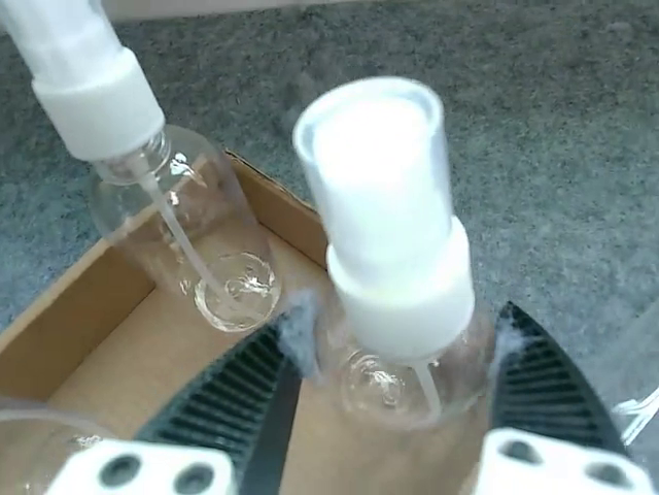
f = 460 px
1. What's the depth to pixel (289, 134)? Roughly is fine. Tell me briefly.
The depth is 24 centimeters.
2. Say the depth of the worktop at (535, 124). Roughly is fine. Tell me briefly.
The depth is 23 centimeters.
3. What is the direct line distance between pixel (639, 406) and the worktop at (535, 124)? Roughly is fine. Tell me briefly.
13 centimeters or so.
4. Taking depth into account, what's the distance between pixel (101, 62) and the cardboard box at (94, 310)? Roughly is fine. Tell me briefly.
Straight line: 12 centimeters.
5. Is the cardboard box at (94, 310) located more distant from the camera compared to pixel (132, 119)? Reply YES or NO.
YES.
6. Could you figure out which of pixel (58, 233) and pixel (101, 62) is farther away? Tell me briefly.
I think pixel (58, 233).
